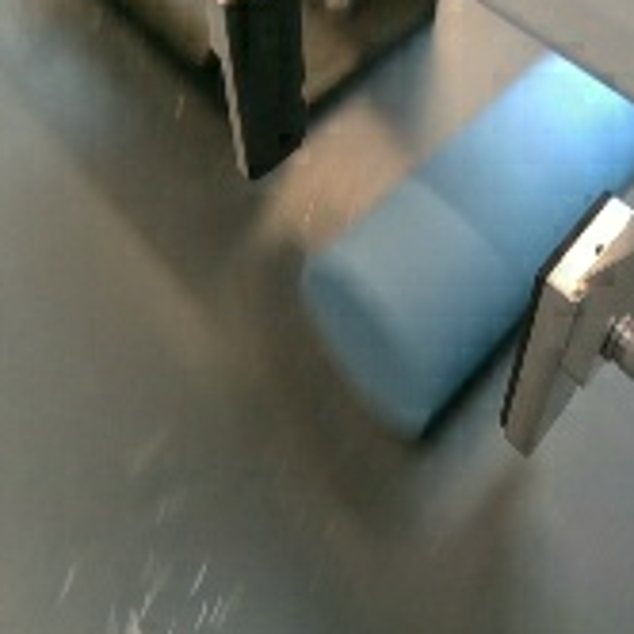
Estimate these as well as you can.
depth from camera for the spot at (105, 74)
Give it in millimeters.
218 millimeters
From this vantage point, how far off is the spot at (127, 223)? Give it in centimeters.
18.3 centimeters
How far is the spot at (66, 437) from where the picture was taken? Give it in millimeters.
148 millimeters
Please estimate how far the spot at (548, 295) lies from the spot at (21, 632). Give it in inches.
4.7 inches
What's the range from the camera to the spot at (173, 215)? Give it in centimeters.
18.4 centimeters
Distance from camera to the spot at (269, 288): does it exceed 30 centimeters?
No
